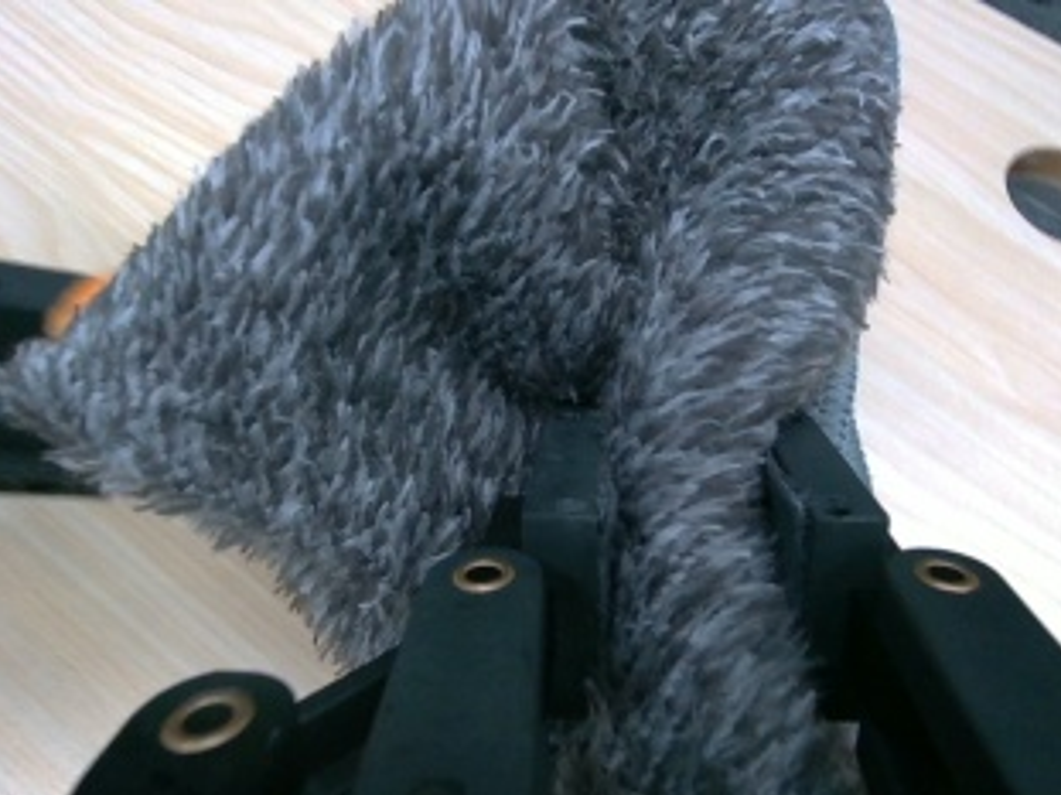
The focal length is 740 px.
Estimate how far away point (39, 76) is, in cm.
26.9
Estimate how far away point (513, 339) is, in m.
0.104
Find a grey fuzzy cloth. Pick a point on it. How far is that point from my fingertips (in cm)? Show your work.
Where the fingertips would meet: pixel (667, 466), depth ≈ 11.2 cm
Grey fuzzy cloth: pixel (544, 213), depth ≈ 9.7 cm
Ahead = object depth − fingertip depth = 9.7 − 11.2 = -1.5 cm
Right of the fingertips ≈ -1.7 cm
Down from the fingertips ≈ -3.4 cm
Straight-line distance = √(ahead² + right² + down²) = √((-1.5)² + (-1.7)² + (-3.4)²) = 4.1 cm
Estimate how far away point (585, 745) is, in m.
0.082
